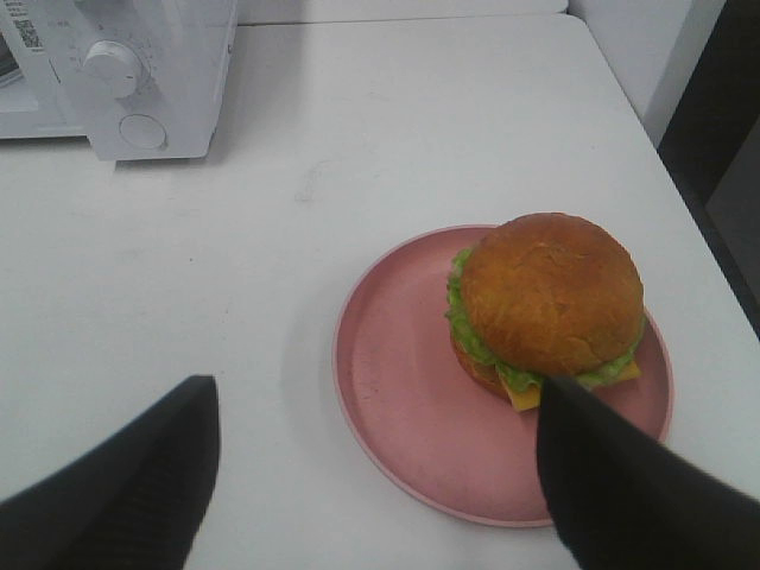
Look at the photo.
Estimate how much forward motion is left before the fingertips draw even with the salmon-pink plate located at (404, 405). Roughly 21.3 cm ahead of the tips.
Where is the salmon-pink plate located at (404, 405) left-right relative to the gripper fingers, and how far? Should be 1.9 cm to the right.
